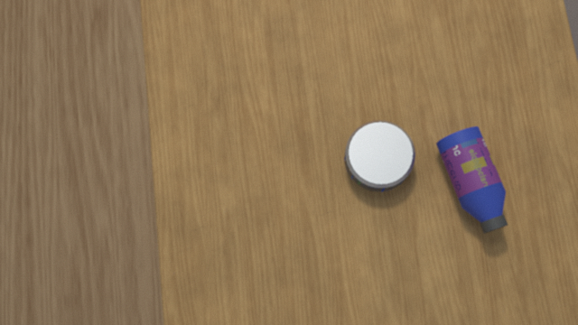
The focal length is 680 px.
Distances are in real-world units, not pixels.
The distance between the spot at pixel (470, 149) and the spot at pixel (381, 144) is 10.4cm.
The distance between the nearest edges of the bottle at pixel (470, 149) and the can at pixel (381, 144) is 2.8cm.
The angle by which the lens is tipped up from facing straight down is 13°.
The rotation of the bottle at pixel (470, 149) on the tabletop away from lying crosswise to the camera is 71°.
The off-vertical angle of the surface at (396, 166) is 90°.
